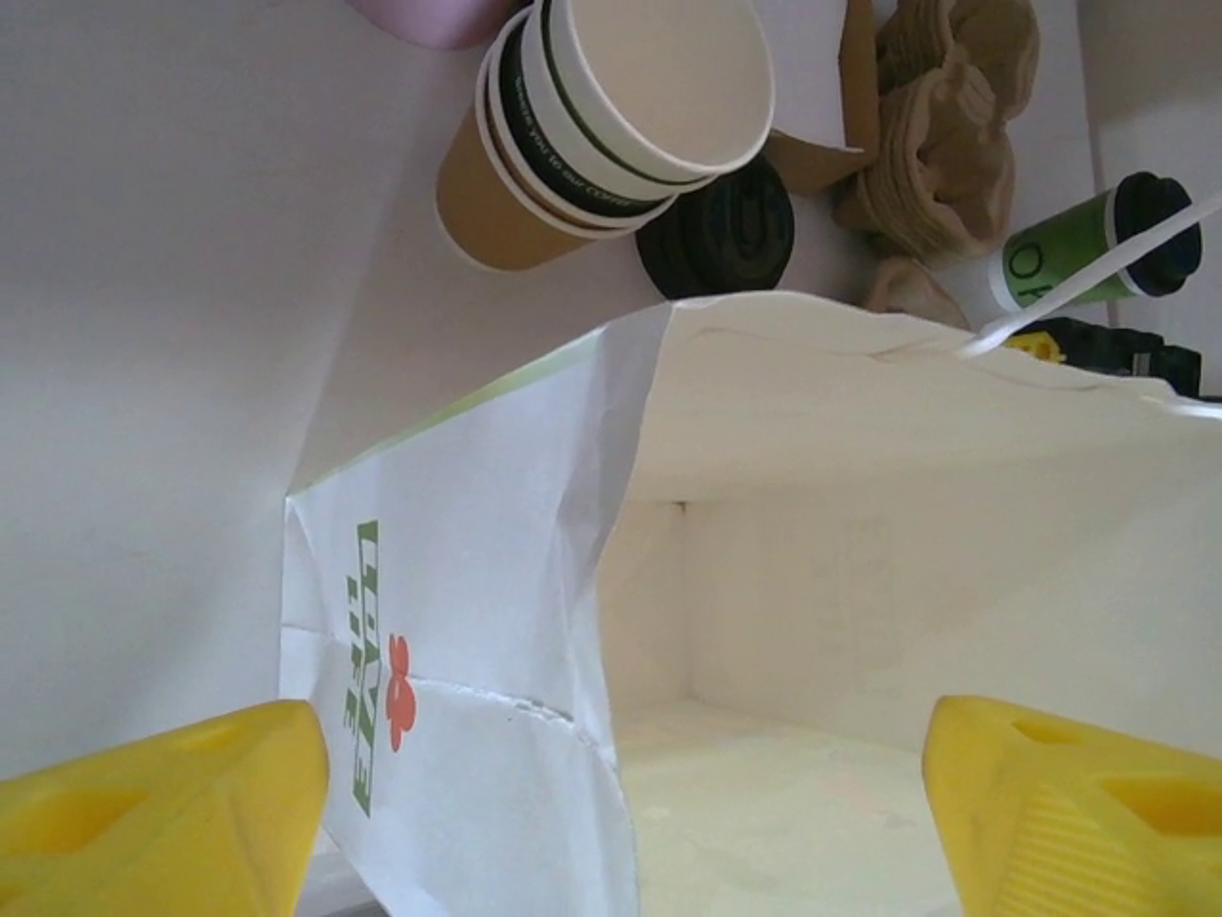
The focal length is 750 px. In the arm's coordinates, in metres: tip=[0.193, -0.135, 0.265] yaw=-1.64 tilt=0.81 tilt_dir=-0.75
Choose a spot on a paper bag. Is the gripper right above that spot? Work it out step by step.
Paper bag: pixel (440, 644)
Spot straight below the gripper: (539, 710)
Offset right in the picture ≈ 0.001 m
Offset up in the picture ≈ 0.006 m
Picture right, in the arm's axes = (cos(yaw), sin(yaw)) = (cos(-1.64), sin(-1.64)) = (-0.069, -0.998)
Picture up, in the arm's axes = (-sin(yaw), cos(yaw)) = (0.998, -0.069)
Move = offset right * picture right + offset up * picture up = 0.001 * (-0.069, -0.998) + 0.006 * (0.998, -0.069) = (0.006, -0.001) m
New position = tip + move = (0.193, -0.135) + (0.006, -0.001) = (0.199, -0.136) m
Length of the move = sqrt(0.006^2 + (-0.001)^2) = 0.006 m
Lined up (within 0.02 m)? 0.006 < 0.02, so yes
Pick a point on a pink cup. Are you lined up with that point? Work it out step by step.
Pink cup: pixel (447, 29)
Spot straight below the gripper: (539, 710)
Offset right in the picture ≈ 0.053 m (measured parallel to the ground, though from here the point appears left of the landing spot)
Offset up in the picture ≈ 0.273 m
Picture right, in the arm's axes = (cos(yaw), sin(yaw)) = (cos(-1.64), sin(-1.64)) = (-0.069, -0.998)
Picture up, in the arm's axes = (-sin(yaw), cos(yaw)) = (0.998, -0.069)
Move = offset right * picture right + offset up * picture up = 0.053 * (-0.069, -0.998) + 0.273 * (0.998, -0.069) = (0.269, -0.072) m
New position = tip + move = (0.193, -0.135) + (0.269, -0.072) = (0.462, -0.207) m
Length of the move = sqrt(0.269^2 + (-0.072)^2) = 0.278 m
Lined up (within 0.02 m)? 0.278 >= 0.02, so no
